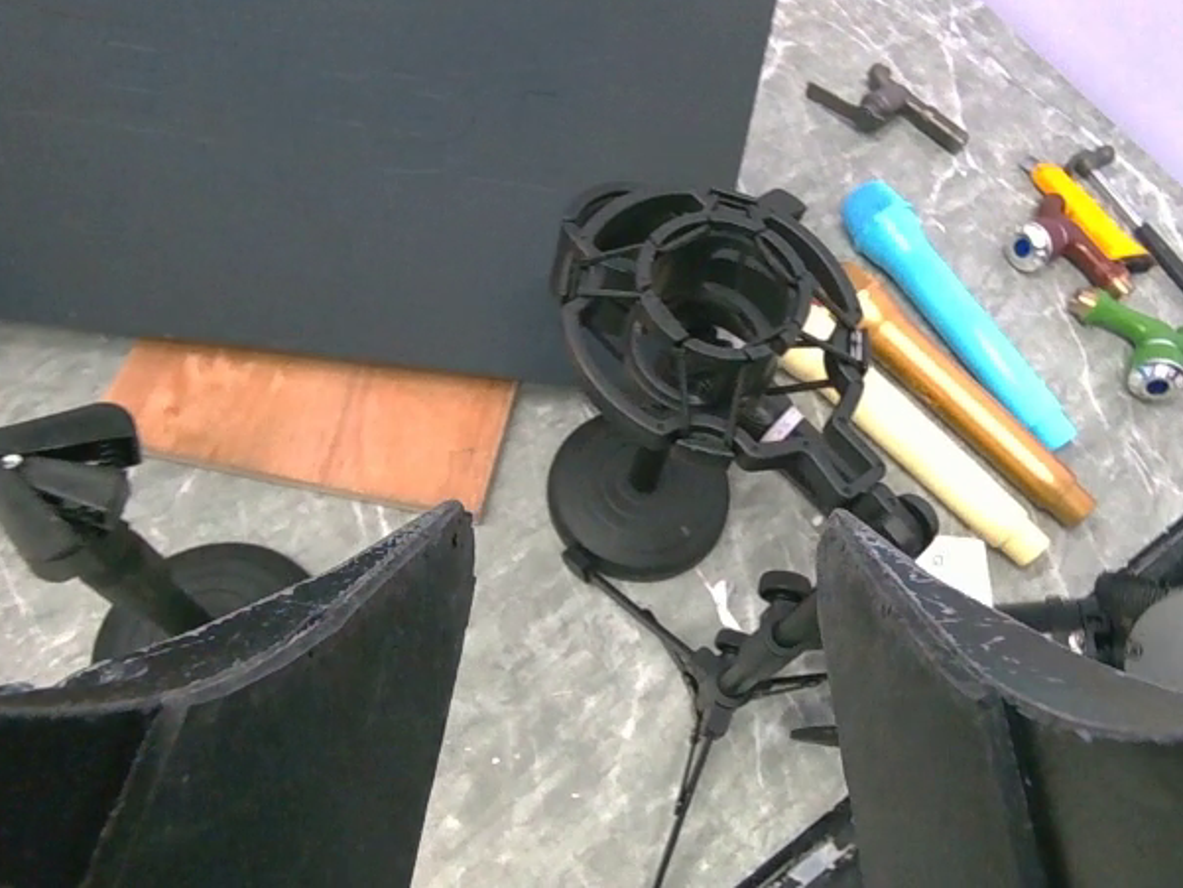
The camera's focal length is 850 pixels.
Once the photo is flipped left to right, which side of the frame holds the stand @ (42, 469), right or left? Right.
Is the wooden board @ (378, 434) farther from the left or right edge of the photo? Right.
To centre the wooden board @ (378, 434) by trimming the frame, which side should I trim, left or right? Right.
